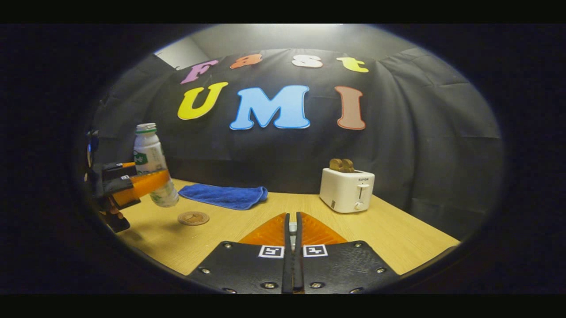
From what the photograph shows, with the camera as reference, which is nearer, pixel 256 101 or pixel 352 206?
pixel 352 206

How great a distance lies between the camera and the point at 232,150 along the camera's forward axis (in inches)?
24.02

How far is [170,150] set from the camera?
0.631 metres

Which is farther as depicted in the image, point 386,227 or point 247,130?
point 247,130

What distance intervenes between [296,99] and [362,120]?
330mm

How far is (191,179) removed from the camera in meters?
0.651

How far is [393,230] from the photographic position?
235 millimetres

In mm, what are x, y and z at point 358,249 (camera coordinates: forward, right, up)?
(58, 43, -57)

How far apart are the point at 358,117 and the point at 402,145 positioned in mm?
261

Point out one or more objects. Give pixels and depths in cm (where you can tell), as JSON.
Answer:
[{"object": "table", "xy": [248, 222], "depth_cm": 32.6}, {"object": "blue cloth", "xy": [225, 195], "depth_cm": 46.0}, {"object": "toaster", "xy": [346, 189], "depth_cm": 36.3}, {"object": "coaster", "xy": [193, 217], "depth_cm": 29.5}, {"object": "bottle", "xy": [152, 165]}]

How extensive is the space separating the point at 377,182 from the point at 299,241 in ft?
2.089

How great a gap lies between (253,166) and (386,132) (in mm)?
656

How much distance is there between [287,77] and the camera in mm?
627

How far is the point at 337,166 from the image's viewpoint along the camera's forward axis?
45.7cm

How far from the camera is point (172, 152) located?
0.634 metres

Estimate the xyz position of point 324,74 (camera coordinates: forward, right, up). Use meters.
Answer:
(0.621, 0.228, 0.560)

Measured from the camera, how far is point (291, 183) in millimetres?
614
